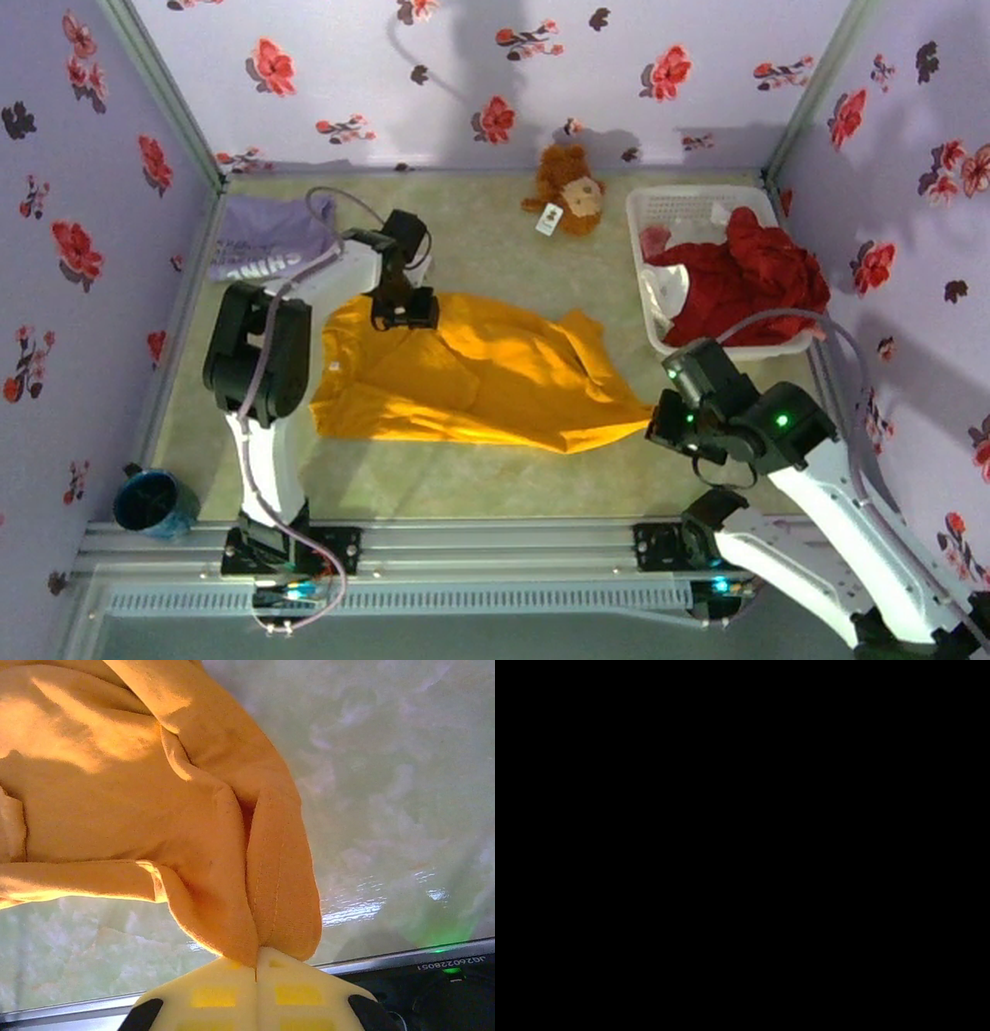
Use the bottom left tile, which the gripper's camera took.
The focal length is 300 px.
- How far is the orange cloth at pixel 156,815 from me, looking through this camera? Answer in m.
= 0.259
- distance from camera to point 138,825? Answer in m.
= 0.265
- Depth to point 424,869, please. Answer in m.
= 0.212
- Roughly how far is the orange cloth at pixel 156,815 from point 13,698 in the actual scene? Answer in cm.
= 15.9
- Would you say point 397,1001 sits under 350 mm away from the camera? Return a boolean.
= true
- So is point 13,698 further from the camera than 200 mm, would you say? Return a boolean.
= true
